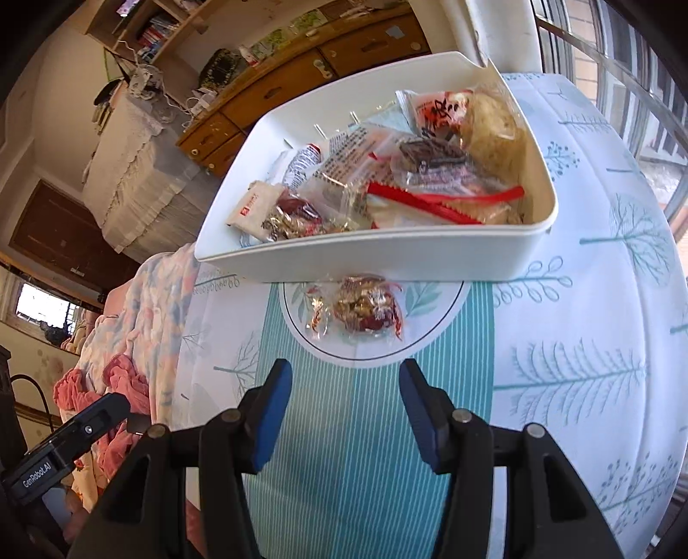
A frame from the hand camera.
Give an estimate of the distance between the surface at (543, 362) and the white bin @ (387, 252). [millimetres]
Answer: 139 millimetres
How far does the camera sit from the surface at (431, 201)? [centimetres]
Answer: 13.1 centimetres
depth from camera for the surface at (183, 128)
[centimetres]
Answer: 100.4 centimetres
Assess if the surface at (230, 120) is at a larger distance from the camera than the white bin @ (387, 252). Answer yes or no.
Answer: yes
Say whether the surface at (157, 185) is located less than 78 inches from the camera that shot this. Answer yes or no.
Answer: yes
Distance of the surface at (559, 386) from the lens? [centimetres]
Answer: 13.2 centimetres
